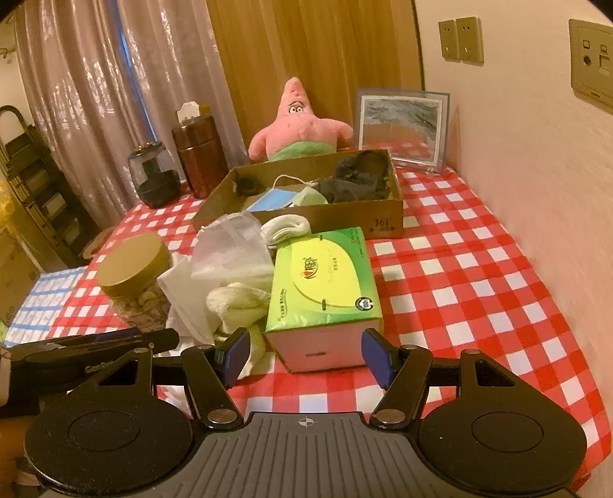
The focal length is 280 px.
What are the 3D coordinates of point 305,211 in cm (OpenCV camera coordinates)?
(0.0, -7.7, 40.4)

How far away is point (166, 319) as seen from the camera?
0.287 m

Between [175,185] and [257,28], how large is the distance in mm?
471

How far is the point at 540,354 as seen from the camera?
0.730 ft

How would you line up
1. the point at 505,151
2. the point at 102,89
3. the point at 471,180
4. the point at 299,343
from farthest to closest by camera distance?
the point at 102,89
the point at 471,180
the point at 505,151
the point at 299,343

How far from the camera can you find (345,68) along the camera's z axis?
1.932ft

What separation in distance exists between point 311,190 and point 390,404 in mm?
411

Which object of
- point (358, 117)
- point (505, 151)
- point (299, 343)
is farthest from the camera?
point (358, 117)

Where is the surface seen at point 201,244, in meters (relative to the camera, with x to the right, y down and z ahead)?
(-0.126, -0.025, 0.331)

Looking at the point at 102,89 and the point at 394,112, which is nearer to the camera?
the point at 394,112

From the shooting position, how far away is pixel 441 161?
1.691 ft

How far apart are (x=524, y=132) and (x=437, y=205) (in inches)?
8.28

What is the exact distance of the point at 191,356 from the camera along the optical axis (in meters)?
0.084

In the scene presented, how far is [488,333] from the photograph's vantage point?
0.864ft

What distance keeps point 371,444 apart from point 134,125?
6.279 ft

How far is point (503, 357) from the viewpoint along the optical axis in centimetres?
23.7

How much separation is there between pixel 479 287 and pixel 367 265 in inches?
6.69

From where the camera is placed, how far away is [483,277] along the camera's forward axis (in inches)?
12.74

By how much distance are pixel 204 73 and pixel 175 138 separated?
3.409 ft

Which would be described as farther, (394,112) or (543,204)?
(394,112)

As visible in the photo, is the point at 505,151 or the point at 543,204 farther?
the point at 505,151

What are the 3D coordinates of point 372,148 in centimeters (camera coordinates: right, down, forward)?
(15.4, -26.7, 60.3)

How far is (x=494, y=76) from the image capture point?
0.987 feet
